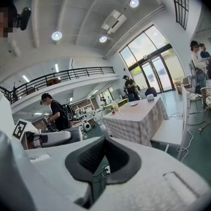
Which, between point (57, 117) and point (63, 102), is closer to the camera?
point (57, 117)

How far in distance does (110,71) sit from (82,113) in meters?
4.15

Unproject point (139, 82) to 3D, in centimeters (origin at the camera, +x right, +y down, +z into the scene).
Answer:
(263.6, -178.8, 425.9)

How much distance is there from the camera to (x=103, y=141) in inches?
3.74

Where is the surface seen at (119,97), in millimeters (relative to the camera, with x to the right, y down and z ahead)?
(525, -297, 2255)

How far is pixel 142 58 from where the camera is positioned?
3.34 metres

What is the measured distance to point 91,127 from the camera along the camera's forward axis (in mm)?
2981

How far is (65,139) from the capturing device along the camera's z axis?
0.13 meters

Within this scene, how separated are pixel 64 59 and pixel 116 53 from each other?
4.20 m

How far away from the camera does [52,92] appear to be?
2580 mm

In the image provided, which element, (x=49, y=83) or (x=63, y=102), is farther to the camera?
(x=63, y=102)

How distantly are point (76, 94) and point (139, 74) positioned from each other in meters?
5.21

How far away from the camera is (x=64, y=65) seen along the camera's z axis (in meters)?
3.79

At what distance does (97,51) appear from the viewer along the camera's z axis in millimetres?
4496

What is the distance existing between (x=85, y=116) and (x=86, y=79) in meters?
2.32

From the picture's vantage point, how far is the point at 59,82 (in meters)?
3.25

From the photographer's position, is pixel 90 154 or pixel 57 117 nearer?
pixel 90 154
